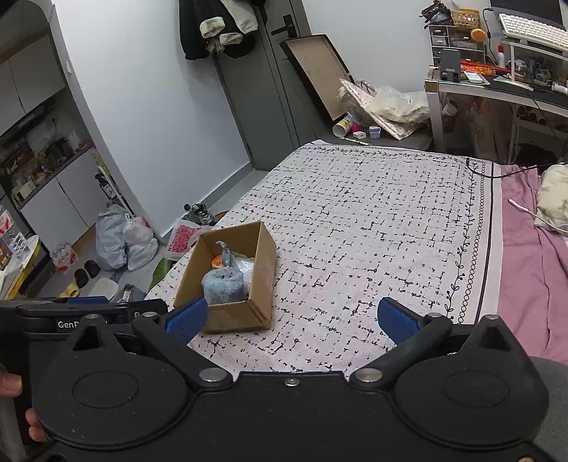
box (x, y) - (230, 318)
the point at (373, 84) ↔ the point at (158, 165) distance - 127 cm
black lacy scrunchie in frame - NO
